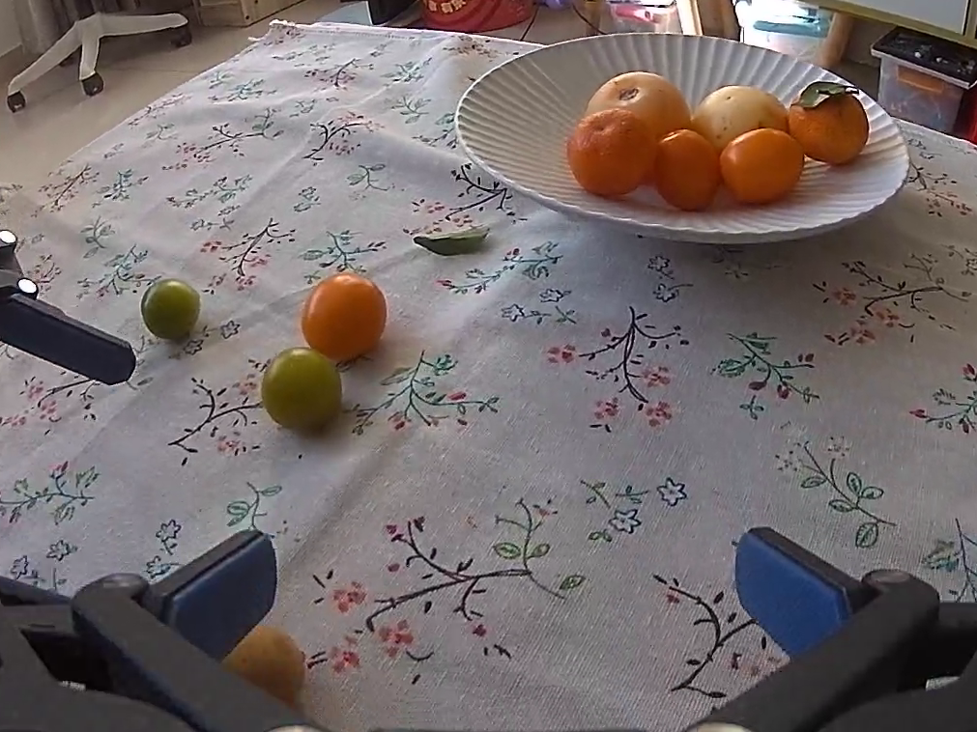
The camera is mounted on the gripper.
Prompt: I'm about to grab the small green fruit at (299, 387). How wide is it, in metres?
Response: 0.029 metres

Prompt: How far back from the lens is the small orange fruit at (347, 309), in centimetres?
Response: 26.6 centimetres

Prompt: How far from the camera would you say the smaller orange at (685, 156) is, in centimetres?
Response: 29.0 centimetres

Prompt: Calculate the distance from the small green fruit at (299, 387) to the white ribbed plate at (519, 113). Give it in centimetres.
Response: 18.2 centimetres

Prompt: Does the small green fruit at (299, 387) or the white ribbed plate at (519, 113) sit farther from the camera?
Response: the white ribbed plate

